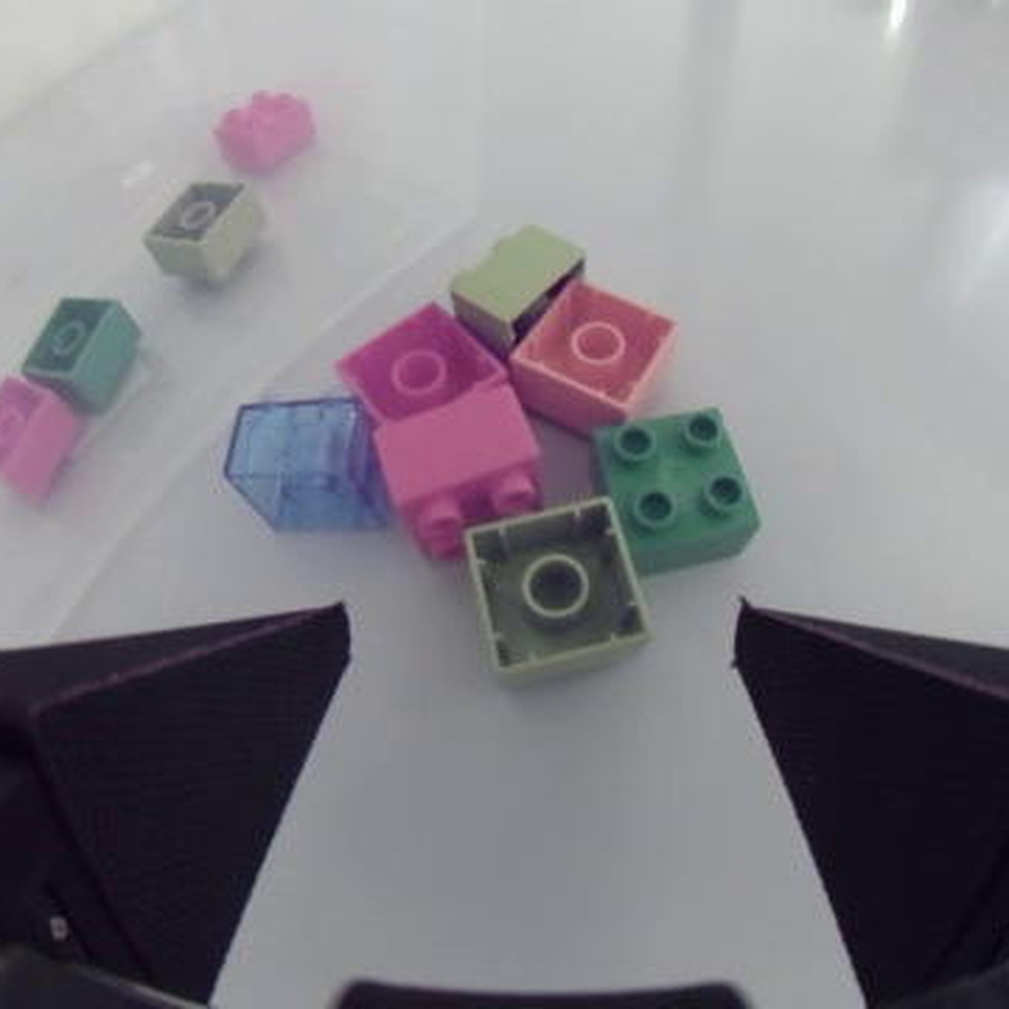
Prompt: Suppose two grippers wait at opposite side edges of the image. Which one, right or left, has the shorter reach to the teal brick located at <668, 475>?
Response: right

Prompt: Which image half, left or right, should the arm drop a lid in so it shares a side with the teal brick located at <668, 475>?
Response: right

